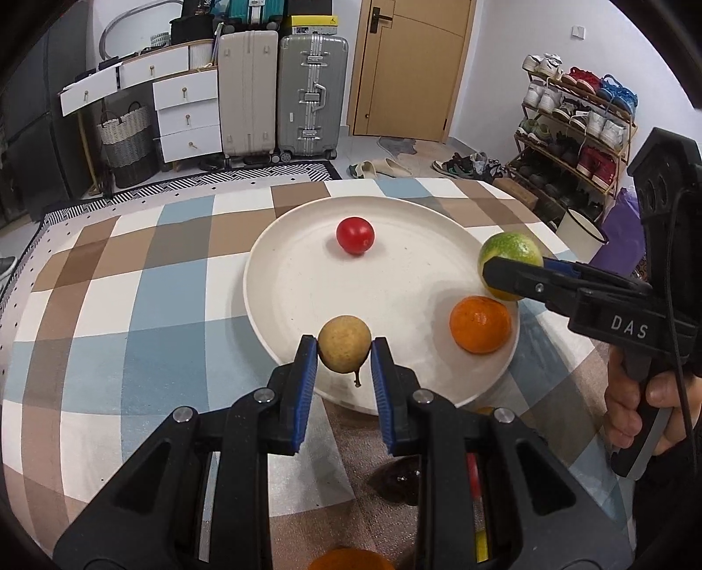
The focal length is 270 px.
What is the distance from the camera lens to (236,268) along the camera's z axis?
23.3 centimetres

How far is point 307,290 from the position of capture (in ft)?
0.72

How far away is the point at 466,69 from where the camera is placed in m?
2.05

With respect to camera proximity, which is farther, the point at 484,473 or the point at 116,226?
the point at 116,226

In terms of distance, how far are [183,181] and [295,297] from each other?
5.176 feet

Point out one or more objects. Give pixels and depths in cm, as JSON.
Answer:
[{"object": "table stand suitcases", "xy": [281, 92], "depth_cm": 130.7}, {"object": "orange", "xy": [480, 324], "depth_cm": 17.1}, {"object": "red tomato", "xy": [355, 235], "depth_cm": 23.6}, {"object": "small tan fruit", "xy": [344, 343], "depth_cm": 11.9}, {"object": "wide white plate", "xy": [298, 280], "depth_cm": 22.4}, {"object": "door", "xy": [412, 65], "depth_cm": 192.9}]

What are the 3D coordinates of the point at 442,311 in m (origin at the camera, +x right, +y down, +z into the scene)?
(0.084, 0.031, 0.217)

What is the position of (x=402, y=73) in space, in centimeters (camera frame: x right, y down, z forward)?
(54.8, -189.3, 196.8)

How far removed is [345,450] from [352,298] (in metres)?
0.12

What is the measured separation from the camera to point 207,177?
4.566 ft

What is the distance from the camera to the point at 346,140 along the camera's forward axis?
2.12 m

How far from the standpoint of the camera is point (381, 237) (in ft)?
0.90

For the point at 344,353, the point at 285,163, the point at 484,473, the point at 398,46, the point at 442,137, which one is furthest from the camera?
the point at 442,137

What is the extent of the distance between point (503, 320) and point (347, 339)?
0.12m

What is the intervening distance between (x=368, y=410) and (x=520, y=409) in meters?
0.13

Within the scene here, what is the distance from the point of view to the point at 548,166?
1.32m

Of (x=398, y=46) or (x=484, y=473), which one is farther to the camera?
(x=398, y=46)

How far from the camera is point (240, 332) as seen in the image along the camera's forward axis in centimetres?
18.9
